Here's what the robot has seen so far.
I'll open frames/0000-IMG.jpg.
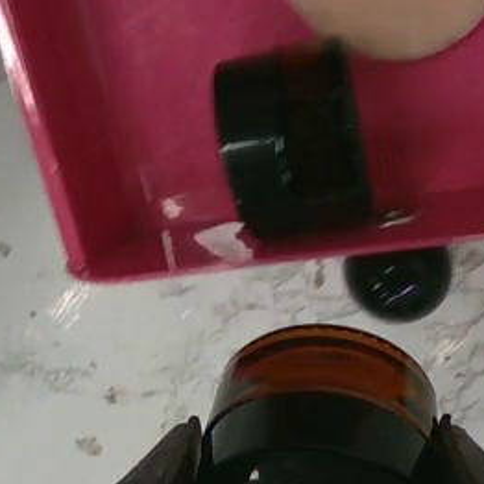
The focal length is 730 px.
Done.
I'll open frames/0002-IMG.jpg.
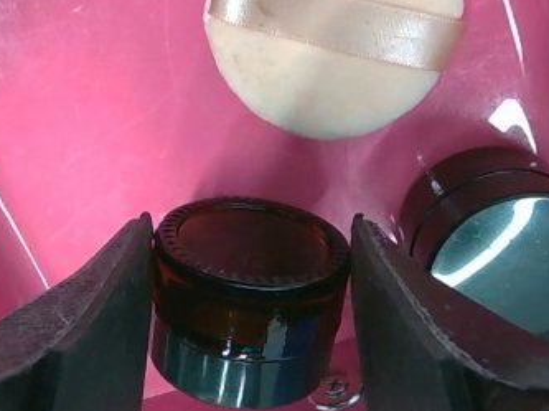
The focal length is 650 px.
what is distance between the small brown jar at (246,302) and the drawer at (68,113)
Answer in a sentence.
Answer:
The distance is about 7.4 cm.
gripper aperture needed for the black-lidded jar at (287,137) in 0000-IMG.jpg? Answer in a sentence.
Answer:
I'd put it at 3.2 cm.
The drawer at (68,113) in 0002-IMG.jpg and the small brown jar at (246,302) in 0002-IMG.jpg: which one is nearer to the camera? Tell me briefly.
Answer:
Should be the small brown jar.
